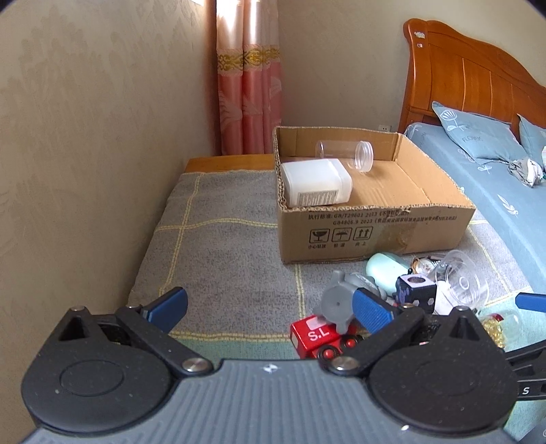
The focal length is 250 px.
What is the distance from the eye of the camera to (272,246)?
0.944 ft

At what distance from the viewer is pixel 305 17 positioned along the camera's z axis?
2.858ft

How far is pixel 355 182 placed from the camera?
36.4 cm

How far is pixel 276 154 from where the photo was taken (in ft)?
1.027

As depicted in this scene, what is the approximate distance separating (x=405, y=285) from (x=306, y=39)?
1214 millimetres

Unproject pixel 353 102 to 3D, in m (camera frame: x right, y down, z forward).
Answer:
(0.421, -0.655, 1.147)

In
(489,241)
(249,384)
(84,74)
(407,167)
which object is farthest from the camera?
(407,167)

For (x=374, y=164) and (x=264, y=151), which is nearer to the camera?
(x=374, y=164)

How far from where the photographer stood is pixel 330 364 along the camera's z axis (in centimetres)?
6.0

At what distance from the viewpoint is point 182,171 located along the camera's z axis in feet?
1.444

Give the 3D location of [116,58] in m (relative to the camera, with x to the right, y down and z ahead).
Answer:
(-0.167, -0.185, 0.188)

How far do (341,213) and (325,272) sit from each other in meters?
0.070

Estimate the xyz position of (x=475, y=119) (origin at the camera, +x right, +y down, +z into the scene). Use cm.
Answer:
(105.9, -57.5, 90.3)

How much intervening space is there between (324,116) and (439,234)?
3.730ft

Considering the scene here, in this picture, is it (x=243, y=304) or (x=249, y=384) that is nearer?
(x=249, y=384)

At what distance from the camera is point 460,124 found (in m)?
0.874

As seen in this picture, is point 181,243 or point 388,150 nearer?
point 181,243

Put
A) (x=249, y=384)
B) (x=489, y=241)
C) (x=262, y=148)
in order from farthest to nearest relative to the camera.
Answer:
1. (x=262, y=148)
2. (x=489, y=241)
3. (x=249, y=384)

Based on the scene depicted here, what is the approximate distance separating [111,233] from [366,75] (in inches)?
51.14

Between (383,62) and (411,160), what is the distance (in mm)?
998

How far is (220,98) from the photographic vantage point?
612mm

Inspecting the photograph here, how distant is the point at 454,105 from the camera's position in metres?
0.954

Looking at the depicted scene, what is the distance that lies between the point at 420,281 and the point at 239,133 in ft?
1.998
